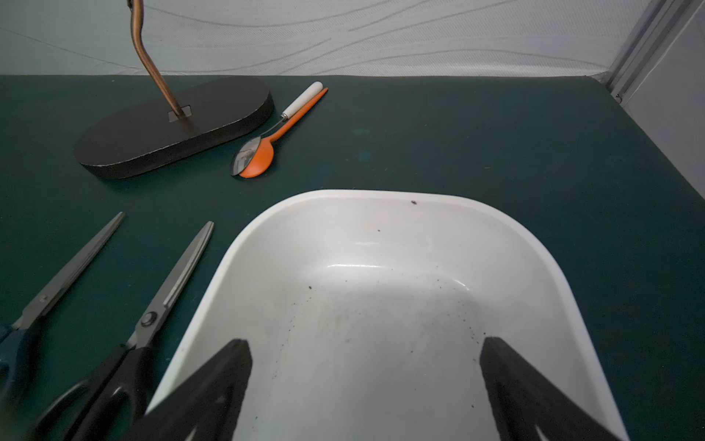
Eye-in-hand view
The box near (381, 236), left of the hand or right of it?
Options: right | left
right
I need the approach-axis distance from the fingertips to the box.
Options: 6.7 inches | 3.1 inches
3.1 inches
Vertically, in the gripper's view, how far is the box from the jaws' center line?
up by 0.2 inches
